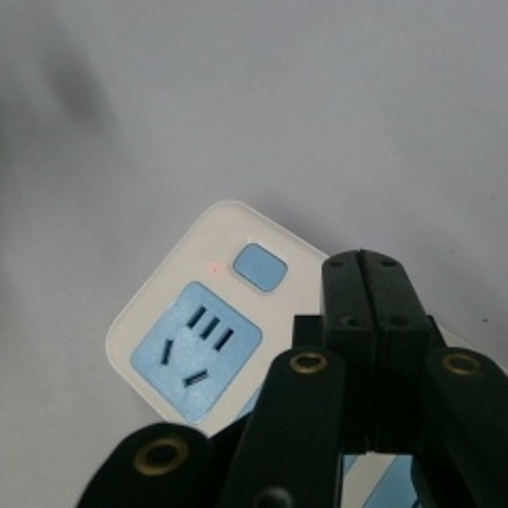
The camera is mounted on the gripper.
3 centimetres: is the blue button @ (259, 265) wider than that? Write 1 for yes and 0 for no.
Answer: 0
